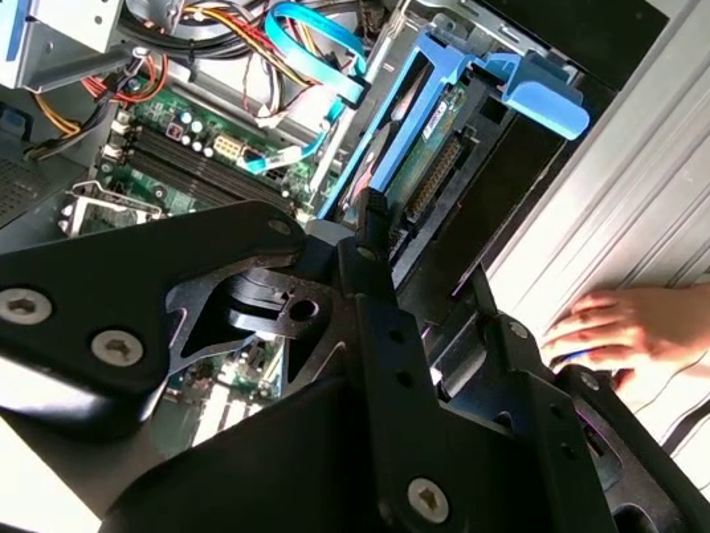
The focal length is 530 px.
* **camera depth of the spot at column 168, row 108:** 16 inches
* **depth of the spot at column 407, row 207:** 6 inches
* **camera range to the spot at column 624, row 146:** 17 inches
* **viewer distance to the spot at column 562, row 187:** 17 inches
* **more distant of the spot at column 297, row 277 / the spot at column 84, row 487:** the spot at column 297, row 277
